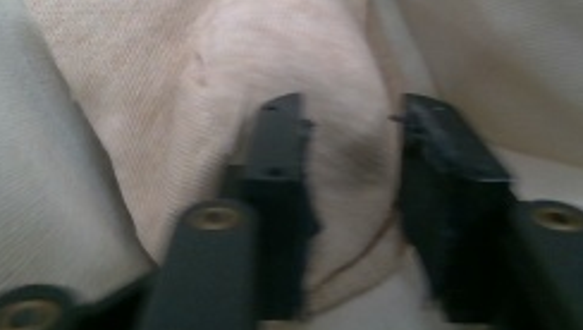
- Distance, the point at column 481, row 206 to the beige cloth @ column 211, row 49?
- approximately 7.1 cm
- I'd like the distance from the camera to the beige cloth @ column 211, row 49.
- approximately 12.0 cm
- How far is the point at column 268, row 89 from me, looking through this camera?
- approximately 10.2 cm
